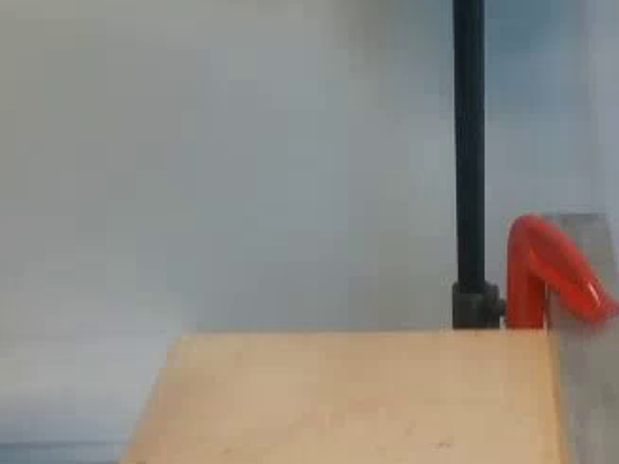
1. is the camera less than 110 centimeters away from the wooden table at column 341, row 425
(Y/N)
Y
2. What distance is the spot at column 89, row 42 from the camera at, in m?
Close to 1.068 meters.
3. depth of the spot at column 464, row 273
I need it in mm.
902 millimeters from the camera.
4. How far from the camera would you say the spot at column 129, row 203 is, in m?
Close to 1.136 meters.
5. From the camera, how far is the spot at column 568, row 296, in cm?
About 72.9 centimeters.
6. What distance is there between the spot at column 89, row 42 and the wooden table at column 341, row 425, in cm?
My estimate is 49.9 centimeters.
